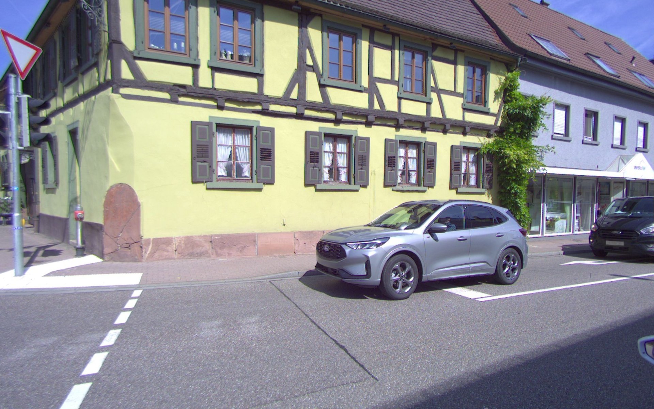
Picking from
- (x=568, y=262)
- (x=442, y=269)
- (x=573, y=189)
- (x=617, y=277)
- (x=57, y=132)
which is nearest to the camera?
(x=442, y=269)

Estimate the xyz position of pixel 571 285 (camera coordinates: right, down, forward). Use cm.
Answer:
(457, 143, 634)

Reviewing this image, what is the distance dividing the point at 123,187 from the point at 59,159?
13.9 feet

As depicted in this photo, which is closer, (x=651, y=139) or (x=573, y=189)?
(x=573, y=189)

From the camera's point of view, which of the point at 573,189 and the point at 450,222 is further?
the point at 573,189

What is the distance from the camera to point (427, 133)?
36.0ft

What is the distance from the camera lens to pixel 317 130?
9.23 m

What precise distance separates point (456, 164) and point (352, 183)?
418cm

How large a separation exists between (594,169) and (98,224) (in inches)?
687

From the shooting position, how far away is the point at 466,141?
1172cm

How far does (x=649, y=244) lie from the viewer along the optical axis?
9569 mm

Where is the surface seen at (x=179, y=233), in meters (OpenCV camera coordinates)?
(-3.50, 0.59, 7.83)

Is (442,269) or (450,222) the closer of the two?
(442,269)

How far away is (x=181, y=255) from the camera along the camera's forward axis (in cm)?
788

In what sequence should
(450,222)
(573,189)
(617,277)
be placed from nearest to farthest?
1. (450,222)
2. (617,277)
3. (573,189)

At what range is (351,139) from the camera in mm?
9776

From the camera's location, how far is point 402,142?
1084 centimetres

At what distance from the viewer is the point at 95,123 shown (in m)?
7.71

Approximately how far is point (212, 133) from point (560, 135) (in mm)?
13775

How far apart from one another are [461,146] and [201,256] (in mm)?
9221

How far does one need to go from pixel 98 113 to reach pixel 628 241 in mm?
14918

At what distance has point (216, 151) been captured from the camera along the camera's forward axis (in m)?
8.36

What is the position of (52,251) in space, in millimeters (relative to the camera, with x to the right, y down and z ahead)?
(-7029, 1073, 8505)
